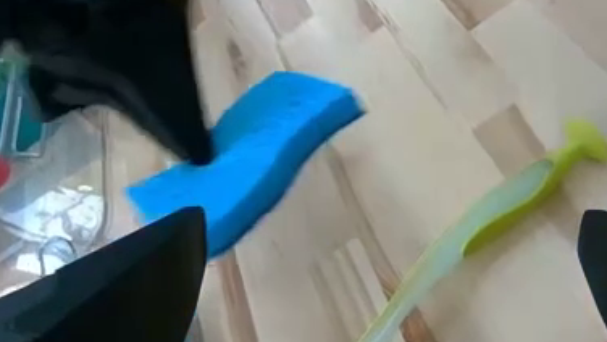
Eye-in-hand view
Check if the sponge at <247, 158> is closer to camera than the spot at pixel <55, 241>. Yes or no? Yes
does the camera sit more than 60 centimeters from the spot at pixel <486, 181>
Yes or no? No
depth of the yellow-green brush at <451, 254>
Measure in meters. Its depth is about 0.288 meters.
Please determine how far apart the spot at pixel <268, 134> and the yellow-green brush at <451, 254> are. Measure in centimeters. About 12.7 centimeters apart.
